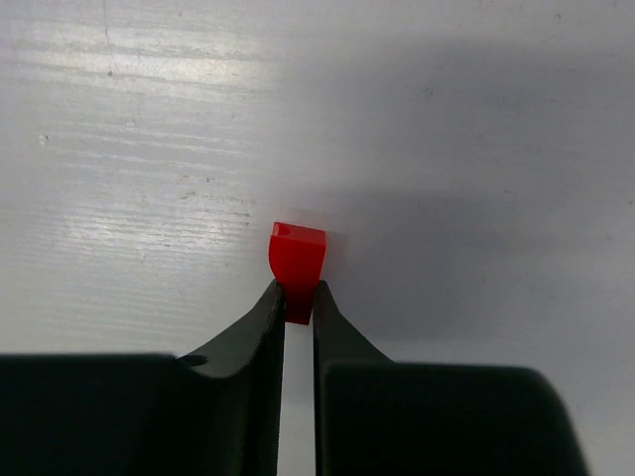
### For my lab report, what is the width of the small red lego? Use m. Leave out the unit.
0.017

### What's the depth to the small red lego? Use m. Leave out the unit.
0.130

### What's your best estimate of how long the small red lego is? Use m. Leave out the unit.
0.028

